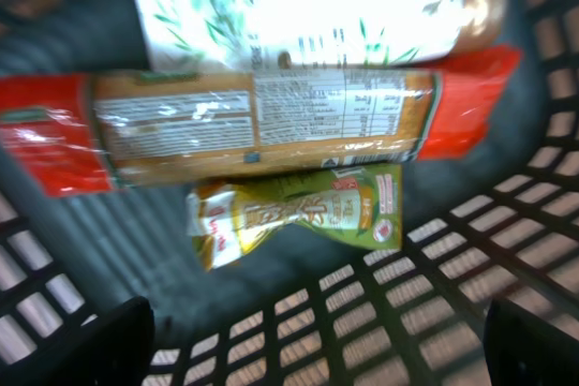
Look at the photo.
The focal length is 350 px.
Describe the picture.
Several packaged products, including a long red and brown package and a small green and yellow packet, lie in a dark plastic basket with slotted sides.
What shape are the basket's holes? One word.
Rectangular
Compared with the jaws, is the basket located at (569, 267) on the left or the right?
right
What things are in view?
A dark basket, a white package with green leaf designs, a red and brown package, a small green and yellow packet, and dark gripper tips.
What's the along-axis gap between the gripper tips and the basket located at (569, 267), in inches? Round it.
3
